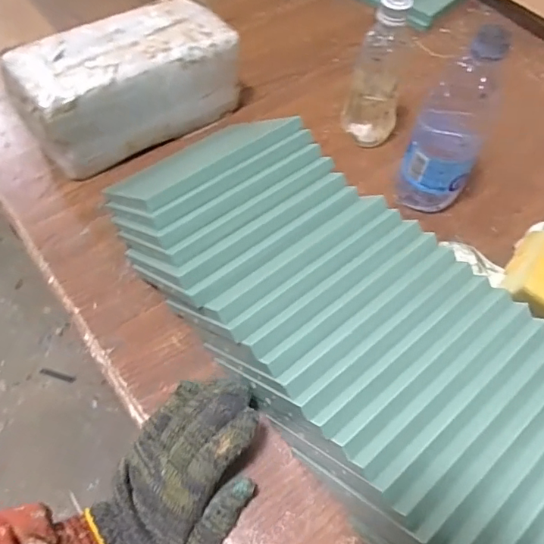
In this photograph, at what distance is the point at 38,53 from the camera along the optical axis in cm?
44.7

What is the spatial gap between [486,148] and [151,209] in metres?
0.417

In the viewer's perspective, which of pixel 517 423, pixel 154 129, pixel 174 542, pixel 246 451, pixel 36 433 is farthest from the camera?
pixel 36 433

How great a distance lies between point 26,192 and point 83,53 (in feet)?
0.487

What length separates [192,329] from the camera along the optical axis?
43.5cm

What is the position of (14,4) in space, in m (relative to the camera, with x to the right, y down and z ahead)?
(-0.349, -0.364, 0.661)

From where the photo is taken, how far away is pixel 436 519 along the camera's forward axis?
0.882ft

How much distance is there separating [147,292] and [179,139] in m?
0.198

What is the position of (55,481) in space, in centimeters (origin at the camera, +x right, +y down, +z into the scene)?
(-50.3, 48.7, 112.3)

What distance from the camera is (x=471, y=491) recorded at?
0.279 m

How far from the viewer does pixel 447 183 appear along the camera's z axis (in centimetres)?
48.1

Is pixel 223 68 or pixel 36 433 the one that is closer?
pixel 223 68

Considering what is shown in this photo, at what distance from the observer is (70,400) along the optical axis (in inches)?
46.99

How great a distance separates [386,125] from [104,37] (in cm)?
31.4

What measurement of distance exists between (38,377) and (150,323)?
93.6 centimetres

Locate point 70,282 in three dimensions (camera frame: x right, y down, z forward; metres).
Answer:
(-0.189, 0.010, 0.453)

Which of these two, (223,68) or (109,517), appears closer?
(109,517)

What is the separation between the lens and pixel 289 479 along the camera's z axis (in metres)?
0.378

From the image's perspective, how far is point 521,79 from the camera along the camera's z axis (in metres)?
0.657

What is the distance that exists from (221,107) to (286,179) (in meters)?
0.190

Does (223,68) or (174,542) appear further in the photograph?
(223,68)

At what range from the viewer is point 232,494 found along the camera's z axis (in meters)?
0.345

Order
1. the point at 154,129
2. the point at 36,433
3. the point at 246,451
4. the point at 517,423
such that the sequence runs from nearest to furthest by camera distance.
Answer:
1. the point at 517,423
2. the point at 246,451
3. the point at 154,129
4. the point at 36,433
